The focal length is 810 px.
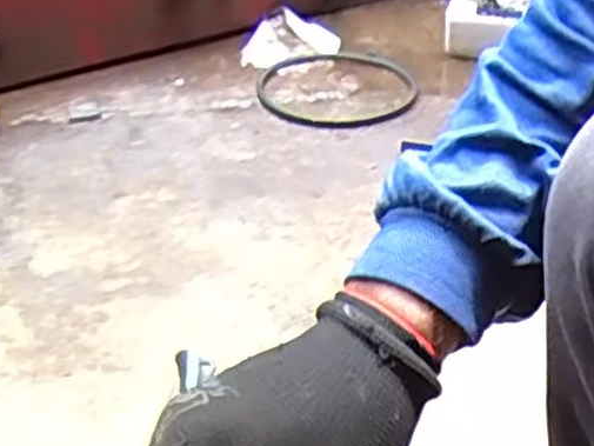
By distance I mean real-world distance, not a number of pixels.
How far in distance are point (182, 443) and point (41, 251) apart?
0.837 meters

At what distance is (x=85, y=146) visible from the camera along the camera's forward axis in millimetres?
1302

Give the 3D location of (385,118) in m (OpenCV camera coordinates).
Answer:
(0.154, -0.175, 1.386)

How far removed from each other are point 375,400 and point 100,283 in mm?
762

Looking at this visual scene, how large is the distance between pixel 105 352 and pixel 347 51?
91.4cm

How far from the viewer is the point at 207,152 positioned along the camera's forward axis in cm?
129.6

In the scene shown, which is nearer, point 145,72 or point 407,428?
point 407,428

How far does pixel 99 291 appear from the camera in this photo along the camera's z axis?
3.349ft

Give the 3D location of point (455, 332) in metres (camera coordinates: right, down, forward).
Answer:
(0.069, 0.047, 0.341)

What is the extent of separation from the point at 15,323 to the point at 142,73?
2.196 ft

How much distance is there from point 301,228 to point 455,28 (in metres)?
0.688

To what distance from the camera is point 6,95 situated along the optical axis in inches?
55.91

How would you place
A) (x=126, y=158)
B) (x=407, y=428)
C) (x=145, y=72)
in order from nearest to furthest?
(x=407, y=428) → (x=126, y=158) → (x=145, y=72)

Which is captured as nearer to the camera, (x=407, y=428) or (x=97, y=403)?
(x=407, y=428)

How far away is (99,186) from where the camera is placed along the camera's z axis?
1214 mm

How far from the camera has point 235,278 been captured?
1032 millimetres

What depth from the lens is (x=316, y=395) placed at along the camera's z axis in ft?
1.031

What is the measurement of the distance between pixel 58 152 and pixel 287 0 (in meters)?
0.653

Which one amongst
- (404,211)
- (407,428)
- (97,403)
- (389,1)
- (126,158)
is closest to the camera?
(407,428)

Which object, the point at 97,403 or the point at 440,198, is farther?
the point at 97,403

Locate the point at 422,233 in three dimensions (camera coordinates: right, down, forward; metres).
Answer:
(0.055, 0.005, 0.344)

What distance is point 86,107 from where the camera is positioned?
1.425 m

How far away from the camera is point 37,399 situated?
0.869 m
